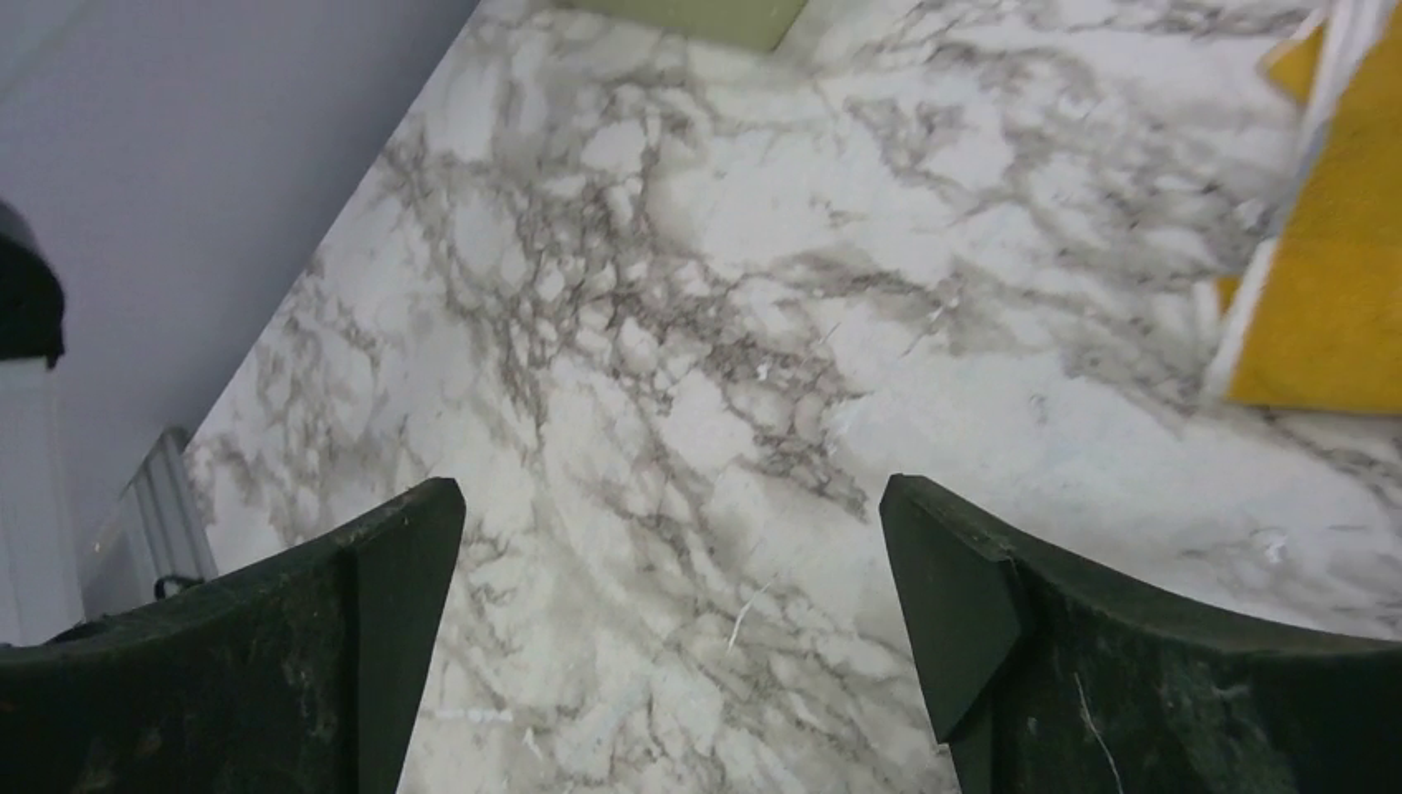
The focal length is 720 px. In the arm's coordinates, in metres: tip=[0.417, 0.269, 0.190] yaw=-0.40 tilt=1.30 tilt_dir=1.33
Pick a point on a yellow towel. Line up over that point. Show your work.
Yellow towel: at (1311, 339)
Where the gripper would land: (909, 583)
Offset right in the image ≈ 0.142 m
Offset up in the image ≈ 0.058 m
Image right, in the arm's axes = (cos(yaw), sin(yaw)) = (cos(-0.40), sin(-0.40)) = (0.921, -0.389)
Image up, in the arm's axes = (-sin(yaw), cos(yaw)) = (0.389, 0.921)
Move = offset right × image right + offset up × image up = 0.142 × (0.921, -0.389) + 0.058 × (0.389, 0.921) = (0.153, -0.002) m
Goal = tip + move = (0.417, 0.269) + (0.153, -0.002) = (0.570, 0.267) m
Distance to move = √(0.153² + (-0.002)²) = 0.153 m
Lined up already (within 0.02 m)? 0.153 ≥ 0.02, so no
